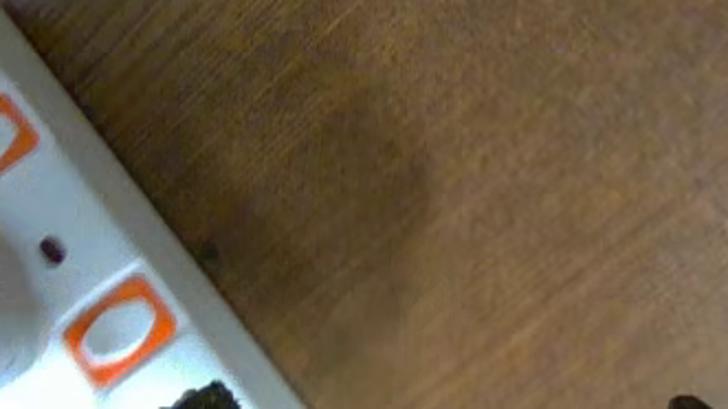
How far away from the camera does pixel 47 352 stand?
17.1 cm

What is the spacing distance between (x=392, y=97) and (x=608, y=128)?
5.2 centimetres

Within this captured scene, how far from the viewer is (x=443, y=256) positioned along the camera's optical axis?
172 millimetres

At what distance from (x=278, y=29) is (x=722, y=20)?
10.6cm

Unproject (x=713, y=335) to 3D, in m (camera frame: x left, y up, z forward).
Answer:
(-0.079, -0.030, 0.154)

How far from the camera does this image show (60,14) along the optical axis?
0.654ft

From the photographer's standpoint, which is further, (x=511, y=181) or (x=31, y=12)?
(x=31, y=12)

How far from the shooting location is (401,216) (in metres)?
0.174

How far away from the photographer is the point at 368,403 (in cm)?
18.0

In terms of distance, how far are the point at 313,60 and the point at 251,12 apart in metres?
0.021

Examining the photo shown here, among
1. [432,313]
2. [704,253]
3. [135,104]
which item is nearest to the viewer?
[704,253]

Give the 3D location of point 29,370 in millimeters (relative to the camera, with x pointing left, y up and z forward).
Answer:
(74, -37, 173)

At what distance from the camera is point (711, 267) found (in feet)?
0.501

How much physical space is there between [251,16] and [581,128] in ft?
0.285

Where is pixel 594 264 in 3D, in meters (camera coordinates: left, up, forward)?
(-0.054, -0.014, 0.161)

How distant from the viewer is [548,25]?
159mm

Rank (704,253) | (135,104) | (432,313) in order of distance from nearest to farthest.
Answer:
1. (704,253)
2. (432,313)
3. (135,104)

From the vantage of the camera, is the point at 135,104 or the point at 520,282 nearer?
the point at 520,282

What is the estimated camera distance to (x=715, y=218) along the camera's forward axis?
5.97 inches

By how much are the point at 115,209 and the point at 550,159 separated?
0.103 m

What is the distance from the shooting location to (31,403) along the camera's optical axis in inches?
6.86

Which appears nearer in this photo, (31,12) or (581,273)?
(581,273)

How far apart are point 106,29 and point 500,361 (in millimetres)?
133
